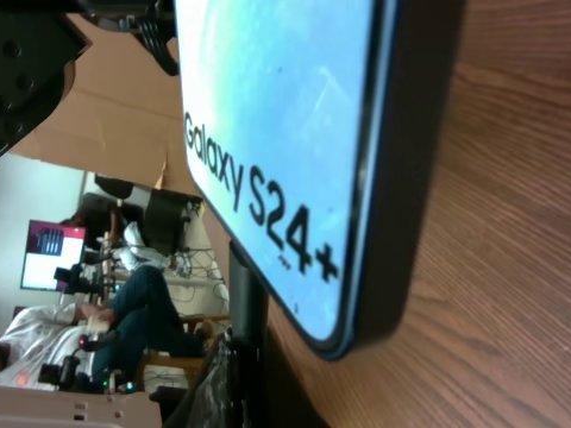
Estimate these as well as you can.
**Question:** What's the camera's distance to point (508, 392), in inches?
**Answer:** It's roughly 9.8 in from the lens.

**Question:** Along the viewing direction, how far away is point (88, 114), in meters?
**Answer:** 0.681 m, roughly.

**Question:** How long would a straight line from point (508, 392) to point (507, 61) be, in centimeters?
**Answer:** Around 22.6 cm.

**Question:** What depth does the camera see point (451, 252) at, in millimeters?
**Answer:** Approximately 300 mm.

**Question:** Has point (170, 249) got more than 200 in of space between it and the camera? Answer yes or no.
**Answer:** no

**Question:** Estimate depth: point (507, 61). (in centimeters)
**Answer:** I'd estimate 28.9 cm.

